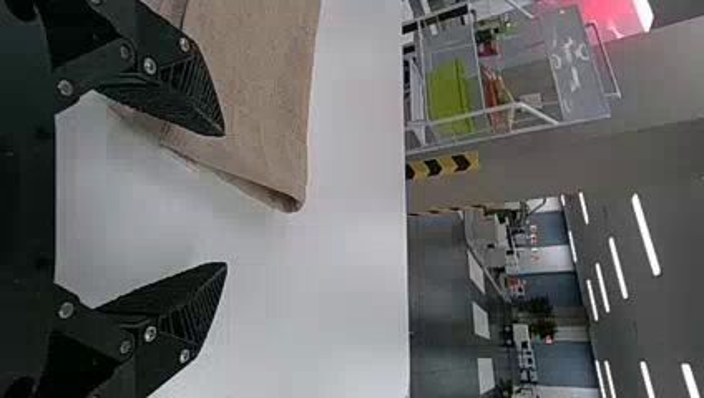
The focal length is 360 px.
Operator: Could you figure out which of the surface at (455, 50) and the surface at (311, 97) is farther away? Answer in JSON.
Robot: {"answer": "surface at (455, 50)"}
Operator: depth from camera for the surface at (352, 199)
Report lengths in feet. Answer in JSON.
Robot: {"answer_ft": 1.7}
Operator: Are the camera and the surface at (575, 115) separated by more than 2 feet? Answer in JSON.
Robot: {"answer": true}
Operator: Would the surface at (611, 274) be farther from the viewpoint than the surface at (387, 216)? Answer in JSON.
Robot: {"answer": true}
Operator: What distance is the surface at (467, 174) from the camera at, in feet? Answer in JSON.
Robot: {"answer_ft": 8.3}
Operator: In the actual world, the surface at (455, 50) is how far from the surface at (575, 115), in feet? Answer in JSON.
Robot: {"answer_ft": 2.8}
